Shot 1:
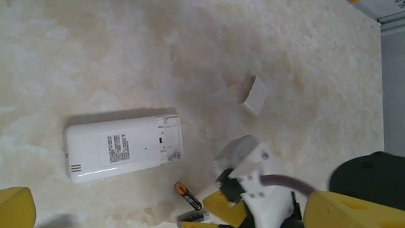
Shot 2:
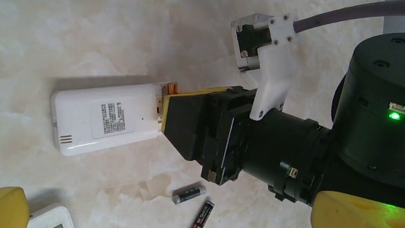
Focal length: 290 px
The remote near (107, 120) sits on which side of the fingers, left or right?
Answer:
left
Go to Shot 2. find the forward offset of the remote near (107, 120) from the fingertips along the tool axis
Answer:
14.5 centimetres
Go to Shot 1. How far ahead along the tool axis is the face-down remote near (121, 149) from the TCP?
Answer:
16.2 centimetres
